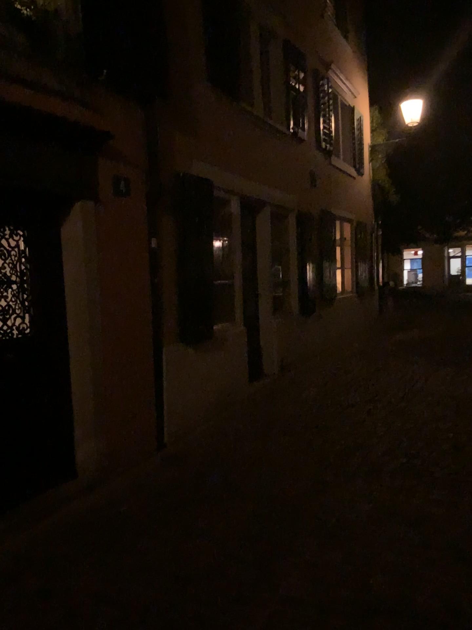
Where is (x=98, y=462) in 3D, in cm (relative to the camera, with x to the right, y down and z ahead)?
(-99, 112, 380)

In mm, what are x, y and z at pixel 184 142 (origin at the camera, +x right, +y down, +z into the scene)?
(-465, -1519, 4828)

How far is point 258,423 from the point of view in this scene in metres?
4.93

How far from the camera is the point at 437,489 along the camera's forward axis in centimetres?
340

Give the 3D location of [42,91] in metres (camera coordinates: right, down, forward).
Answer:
(-1.21, -1.36, 3.29)

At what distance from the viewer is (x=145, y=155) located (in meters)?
4.29

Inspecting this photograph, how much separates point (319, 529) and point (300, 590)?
0.57 metres

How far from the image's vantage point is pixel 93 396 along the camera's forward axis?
375 cm

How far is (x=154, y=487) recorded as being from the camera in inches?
145

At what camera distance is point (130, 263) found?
4.13 metres

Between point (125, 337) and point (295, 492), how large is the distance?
1702 millimetres

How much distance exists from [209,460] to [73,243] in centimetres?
194

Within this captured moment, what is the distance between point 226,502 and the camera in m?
3.43

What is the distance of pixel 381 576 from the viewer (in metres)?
2.55

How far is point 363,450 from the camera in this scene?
13.7ft

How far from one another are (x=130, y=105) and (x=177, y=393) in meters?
2.45

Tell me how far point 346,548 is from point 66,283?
8.07 ft
